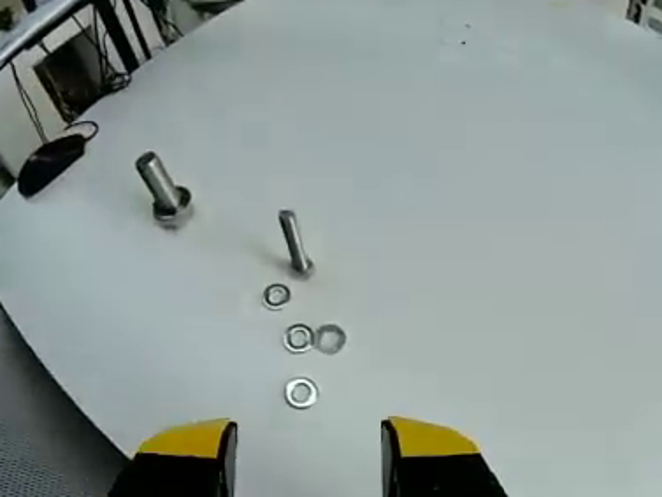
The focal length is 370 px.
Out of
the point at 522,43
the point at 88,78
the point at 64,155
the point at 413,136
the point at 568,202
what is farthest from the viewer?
the point at 88,78

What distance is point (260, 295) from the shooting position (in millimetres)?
249

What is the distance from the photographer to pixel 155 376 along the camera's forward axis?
8.63 inches

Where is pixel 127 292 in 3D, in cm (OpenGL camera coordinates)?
(-16.1, -3.5, -26.1)

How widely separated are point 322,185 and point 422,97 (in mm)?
166

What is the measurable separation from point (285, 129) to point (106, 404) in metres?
0.295

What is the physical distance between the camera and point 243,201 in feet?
0.993

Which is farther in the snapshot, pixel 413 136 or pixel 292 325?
pixel 413 136

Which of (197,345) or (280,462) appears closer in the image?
(280,462)

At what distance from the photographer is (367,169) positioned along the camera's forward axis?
1.014 feet

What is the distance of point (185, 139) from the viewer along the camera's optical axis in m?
0.367

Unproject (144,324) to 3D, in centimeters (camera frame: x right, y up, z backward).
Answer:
(-13.6, -5.6, -24.4)

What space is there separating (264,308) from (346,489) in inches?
5.07

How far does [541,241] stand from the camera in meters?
0.252

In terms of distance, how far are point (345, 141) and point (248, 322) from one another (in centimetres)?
18.9

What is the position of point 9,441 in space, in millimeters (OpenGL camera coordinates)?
(-246, -151, -174)

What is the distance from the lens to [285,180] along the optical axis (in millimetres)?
312

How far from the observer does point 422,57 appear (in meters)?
0.422

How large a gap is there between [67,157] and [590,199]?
581 mm

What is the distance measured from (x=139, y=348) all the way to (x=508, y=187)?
0.317 m

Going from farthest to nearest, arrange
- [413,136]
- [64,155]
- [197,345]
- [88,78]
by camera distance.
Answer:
1. [88,78]
2. [64,155]
3. [413,136]
4. [197,345]

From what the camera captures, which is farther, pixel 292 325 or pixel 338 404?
pixel 292 325

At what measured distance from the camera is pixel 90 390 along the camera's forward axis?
21.4 centimetres
